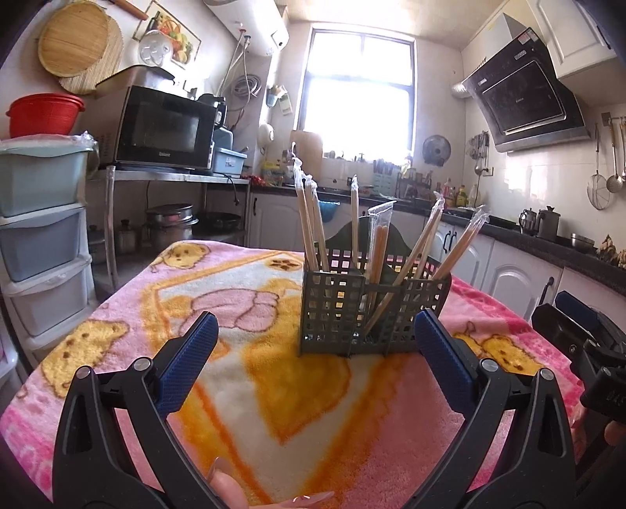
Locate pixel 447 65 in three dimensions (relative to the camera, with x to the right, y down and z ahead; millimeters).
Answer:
(1444, -1965, 1706)

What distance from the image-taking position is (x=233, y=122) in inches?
67.41

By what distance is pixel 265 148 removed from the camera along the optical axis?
6.781 ft

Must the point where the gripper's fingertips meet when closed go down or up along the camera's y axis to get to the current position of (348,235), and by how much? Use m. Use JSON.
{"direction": "up", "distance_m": 0.054}

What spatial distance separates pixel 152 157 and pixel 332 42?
8.128 feet

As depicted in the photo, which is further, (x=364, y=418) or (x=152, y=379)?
(x=364, y=418)

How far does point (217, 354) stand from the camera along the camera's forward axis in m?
0.242

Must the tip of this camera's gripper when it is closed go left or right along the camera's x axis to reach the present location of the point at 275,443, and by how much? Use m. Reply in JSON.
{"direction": "left", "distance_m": 0.029}

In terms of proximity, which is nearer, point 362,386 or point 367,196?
point 362,386

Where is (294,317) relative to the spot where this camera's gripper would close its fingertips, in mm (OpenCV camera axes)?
(-26, 66, 221)

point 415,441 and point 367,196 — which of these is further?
point 367,196

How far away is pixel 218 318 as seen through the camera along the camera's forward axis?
12.40 inches

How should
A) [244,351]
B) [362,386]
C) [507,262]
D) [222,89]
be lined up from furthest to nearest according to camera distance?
[222,89], [507,262], [244,351], [362,386]

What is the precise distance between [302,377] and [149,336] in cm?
19.7

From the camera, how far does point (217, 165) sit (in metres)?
1.247

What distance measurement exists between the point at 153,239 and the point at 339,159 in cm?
172.3

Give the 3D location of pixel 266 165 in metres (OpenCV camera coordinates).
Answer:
(-0.417, -0.766, 2.066)

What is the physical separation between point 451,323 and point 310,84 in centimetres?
248.4

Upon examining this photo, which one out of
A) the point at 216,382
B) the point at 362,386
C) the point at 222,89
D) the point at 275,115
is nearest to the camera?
the point at 216,382

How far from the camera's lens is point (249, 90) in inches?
62.17

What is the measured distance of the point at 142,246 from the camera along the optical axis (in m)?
0.915

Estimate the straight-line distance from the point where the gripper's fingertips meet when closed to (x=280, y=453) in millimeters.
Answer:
125

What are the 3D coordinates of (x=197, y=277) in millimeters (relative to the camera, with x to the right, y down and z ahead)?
(-227, 55, 439)

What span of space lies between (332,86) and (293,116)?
546 mm

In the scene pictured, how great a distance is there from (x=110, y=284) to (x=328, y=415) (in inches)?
29.38

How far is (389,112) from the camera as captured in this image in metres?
2.021

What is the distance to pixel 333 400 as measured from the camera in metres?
0.201
